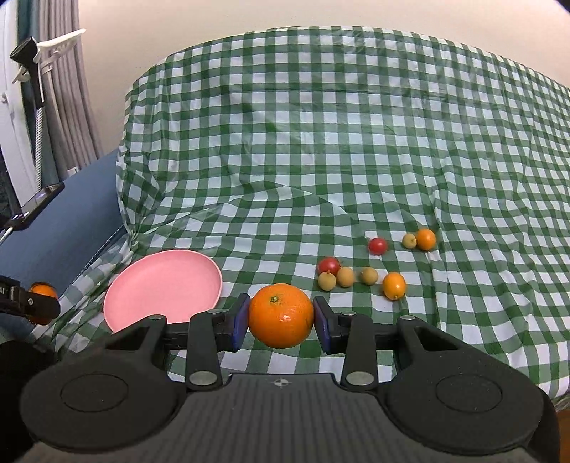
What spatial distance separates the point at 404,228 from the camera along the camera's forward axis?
491 mm

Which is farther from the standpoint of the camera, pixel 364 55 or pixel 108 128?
pixel 108 128

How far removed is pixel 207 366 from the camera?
0.062m

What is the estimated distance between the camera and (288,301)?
0.124 meters

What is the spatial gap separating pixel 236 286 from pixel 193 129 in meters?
0.477

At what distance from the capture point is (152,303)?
0.369 m

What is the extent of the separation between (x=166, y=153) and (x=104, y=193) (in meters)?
0.228

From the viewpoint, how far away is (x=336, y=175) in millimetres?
606

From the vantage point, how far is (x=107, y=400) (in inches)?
1.60

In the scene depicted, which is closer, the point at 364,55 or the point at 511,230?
the point at 511,230

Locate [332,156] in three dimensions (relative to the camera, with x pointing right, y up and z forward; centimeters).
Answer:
(12.2, 20.0, 62.3)

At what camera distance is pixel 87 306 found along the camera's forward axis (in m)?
0.339

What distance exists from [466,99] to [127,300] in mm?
940

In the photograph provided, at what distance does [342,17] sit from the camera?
583mm

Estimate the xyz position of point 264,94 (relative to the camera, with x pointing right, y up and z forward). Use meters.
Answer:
(-0.049, 0.374, 0.623)

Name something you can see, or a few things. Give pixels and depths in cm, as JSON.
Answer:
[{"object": "pink plate", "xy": [164, 285], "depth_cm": 40.0}, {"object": "green-and-white checked cloth", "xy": [321, 142], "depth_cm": 62.9}]

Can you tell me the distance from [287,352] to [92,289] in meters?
0.338

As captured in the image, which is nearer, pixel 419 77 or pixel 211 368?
pixel 211 368
